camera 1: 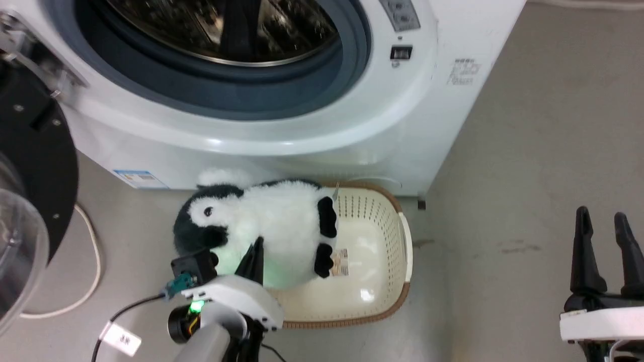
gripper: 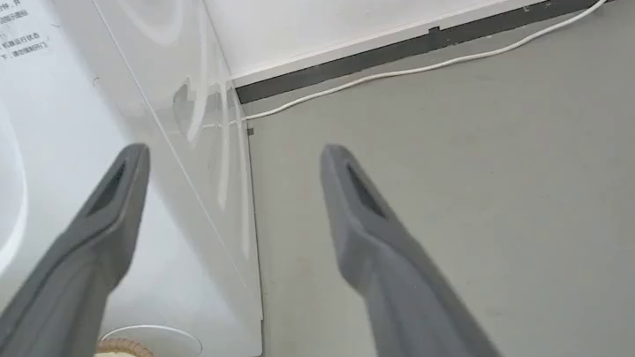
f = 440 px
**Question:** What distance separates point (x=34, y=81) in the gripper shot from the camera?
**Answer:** 8.9 inches

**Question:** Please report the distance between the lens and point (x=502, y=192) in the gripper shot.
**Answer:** 25.9 inches

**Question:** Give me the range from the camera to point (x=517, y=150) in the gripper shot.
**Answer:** 27.6 inches

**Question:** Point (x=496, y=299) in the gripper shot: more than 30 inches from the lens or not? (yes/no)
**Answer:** no

